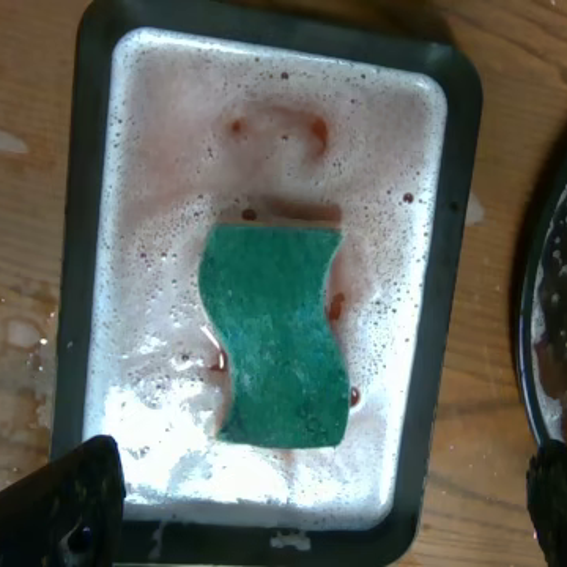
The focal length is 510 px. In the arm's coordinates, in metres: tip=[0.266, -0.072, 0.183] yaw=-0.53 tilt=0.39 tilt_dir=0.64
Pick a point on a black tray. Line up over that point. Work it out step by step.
Black tray: at (194, 544)
Where the gripper would land: (274, 320)
Offset right in the image ≈ -0.042 m
Offset up in the image ≈ -0.123 m
Image right, in the arm's axes = (cos(yaw), sin(yaw)) = (cos(-0.53), sin(-0.53)) = (0.863, -0.506)
Image up, in the arm's axes = (-sin(yaw), cos(yaw)) = (0.506, 0.863)
Move = offset right × image right + offset up × image up = -0.042 × (0.863, -0.506) + (-0.123) × (0.506, 0.863) = (-0.098, -0.085) m
Goal = tip + move = (0.266, -0.072) + (-0.098, -0.085) = (0.168, -0.157) m
Distance to move = √((-0.098)² + (-0.085)²) = 0.130 m
Already lined up (within 0.02 m)? 0.130 ≥ 0.02, so no
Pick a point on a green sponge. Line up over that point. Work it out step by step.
Green sponge: at (265, 262)
Where the gripper would land: (274, 320)
Offset right in the image ≈ -0.004 m
Offset up in the image ≈ 0.029 m
Image right, in the arm's axes = (cos(yaw), sin(yaw)) = (cos(-0.53), sin(-0.53)) = (0.863, -0.506)
Image up, in the arm's axes = (-sin(yaw), cos(yaw)) = (0.506, 0.863)
Move = offset right × image right + offset up × image up = -0.004 × (0.863, -0.506) + 0.029 × (0.506, 0.863) = (0.011, 0.027) m
Goal = tip + move = (0.266, -0.072) + (0.011, 0.027) = (0.277, -0.045) m
Distance to move = √(0.011² + 0.027²) = 0.029 m
Already lined up (within 0.02 m)? 0.029 ≥ 0.02, so no
